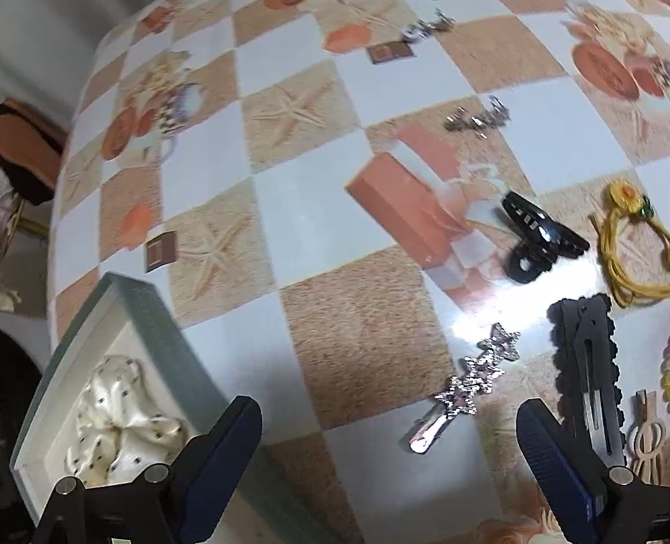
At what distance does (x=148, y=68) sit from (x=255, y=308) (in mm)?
265

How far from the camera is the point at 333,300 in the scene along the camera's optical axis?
0.155 metres

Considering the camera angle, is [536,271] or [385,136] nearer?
[536,271]

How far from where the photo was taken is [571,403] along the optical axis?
0.372 feet

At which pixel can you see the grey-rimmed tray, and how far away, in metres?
[171,347], 0.155 metres

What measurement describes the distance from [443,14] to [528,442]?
24.5 centimetres

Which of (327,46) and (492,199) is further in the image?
(327,46)

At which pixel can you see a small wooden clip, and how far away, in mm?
(647, 435), 99 mm

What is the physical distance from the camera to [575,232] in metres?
0.123

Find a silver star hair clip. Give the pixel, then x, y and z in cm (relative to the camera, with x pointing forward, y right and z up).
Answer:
(467,388), at (13.1, 5.3, -4.7)

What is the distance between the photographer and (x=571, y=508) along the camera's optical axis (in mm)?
55

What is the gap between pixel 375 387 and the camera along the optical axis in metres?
0.141

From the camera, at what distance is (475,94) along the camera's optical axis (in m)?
0.162

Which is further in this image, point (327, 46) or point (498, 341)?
point (327, 46)

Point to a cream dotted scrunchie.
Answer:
[118, 422]

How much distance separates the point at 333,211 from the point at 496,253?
76mm

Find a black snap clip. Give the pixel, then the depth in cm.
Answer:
(590, 371), 11.4 cm

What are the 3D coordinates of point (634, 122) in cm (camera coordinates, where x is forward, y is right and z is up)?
(13.3, 16.2, 9.1)

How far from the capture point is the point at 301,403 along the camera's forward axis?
14.8cm

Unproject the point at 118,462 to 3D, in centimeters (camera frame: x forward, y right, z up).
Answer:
(11.1, -9.4, -7.4)

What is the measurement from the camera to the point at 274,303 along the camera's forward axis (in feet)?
0.533
